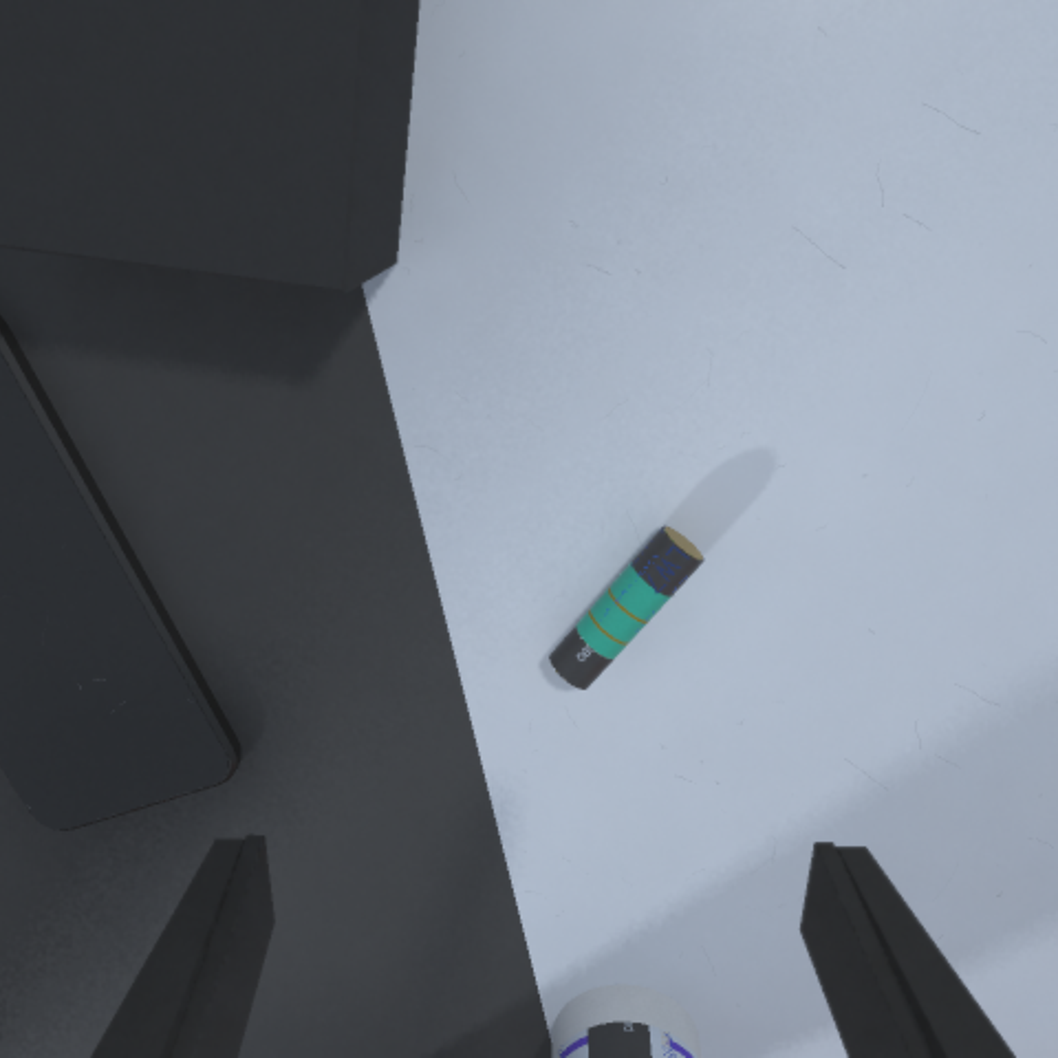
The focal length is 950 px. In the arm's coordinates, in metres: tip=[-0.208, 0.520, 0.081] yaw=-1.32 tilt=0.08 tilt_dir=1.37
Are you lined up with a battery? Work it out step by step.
Battery: at (624, 607)
Where the gripper would land: (553, 485)
Error right in the image ≈ 0.019 m
Error up in the image ≈ -0.029 m
Image right, in the arm's axes = (cos(yaw), sin(yaw)) = (cos(-1.32), sin(-1.32)) = (0.248, -0.969)
Image up, in the arm's axes = (-sin(yaw), cos(yaw)) = (0.969, 0.248)
Move = error right × image right + error up × image up = 0.019 × (0.248, -0.969) + (-0.029) × (0.969, 0.248) = (-0.023, -0.026) m
New position = tip + move = (-0.208, 0.520) + (-0.023, -0.026) = (-0.231, 0.494) m
Length of the move = √((-0.023)² + (-0.026)²) = 0.035 m
Lined up (within 0.02 m)? 0.035 ≥ 0.02, so no
